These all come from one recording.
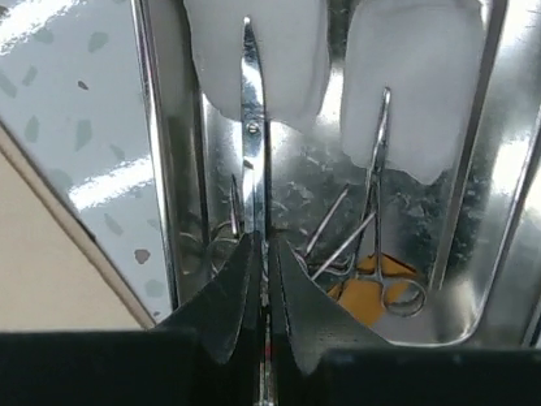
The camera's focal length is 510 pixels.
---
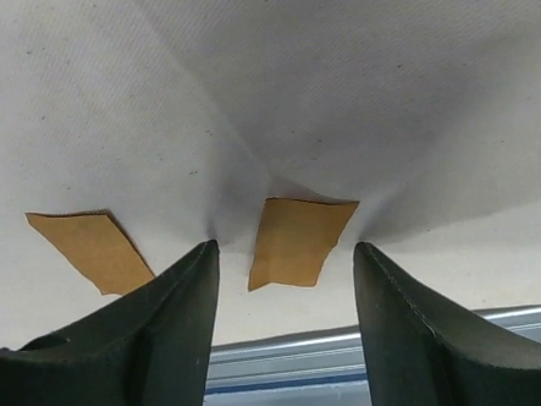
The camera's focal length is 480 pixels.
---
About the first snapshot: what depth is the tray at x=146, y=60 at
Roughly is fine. 17 cm
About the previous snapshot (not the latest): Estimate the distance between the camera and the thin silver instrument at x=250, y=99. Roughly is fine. 20 cm
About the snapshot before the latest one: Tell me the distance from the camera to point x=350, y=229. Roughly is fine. 25 cm
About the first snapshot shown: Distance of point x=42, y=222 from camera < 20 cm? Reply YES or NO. NO
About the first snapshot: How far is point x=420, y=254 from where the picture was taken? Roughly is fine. 25 cm
